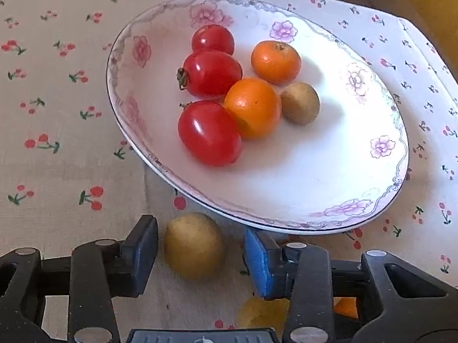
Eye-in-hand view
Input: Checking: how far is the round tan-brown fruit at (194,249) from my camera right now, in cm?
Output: 15.1
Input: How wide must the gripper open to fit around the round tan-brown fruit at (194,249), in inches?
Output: 1.0
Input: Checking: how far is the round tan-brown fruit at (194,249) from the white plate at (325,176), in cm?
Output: 9.8
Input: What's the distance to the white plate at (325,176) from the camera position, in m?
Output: 0.208
